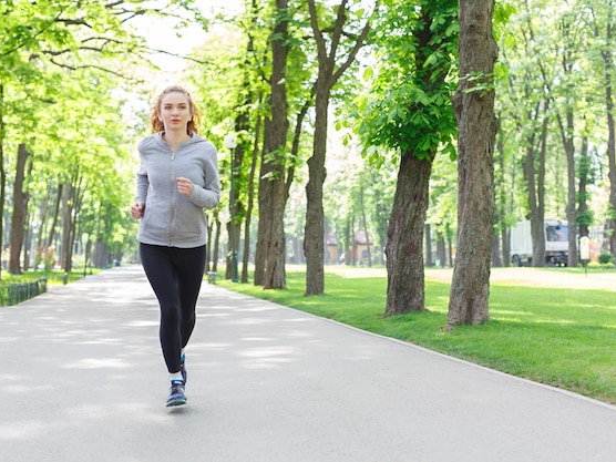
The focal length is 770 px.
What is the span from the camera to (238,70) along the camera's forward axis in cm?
2508

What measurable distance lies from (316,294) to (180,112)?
13361 mm

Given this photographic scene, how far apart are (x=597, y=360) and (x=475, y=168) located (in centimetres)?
334

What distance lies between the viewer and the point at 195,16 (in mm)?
21567

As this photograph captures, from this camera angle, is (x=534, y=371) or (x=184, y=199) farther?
(x=534, y=371)

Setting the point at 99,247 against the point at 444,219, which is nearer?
the point at 444,219

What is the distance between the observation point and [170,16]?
70.6 ft

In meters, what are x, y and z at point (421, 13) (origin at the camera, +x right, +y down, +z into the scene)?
(1.79, -3.43, 12.20)

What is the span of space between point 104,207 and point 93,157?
27.7m

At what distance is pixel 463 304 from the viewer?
9900mm

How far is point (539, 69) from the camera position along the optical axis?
3763 cm

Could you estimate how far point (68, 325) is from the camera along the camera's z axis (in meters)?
11.7

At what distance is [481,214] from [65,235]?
4091 cm

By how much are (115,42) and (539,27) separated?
23.2 meters

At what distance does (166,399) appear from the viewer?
5.44 metres

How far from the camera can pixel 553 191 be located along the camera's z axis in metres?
53.2

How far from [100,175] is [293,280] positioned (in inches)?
506

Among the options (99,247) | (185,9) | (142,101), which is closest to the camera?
(185,9)

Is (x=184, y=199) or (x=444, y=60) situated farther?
(x=444, y=60)

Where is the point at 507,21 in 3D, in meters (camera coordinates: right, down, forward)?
(2.95, -3.09, 11.42)

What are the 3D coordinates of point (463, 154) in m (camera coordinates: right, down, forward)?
(1.99, -0.98, 9.90)

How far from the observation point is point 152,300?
18375mm

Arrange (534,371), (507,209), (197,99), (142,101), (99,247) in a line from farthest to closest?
(99,247), (507,209), (142,101), (197,99), (534,371)
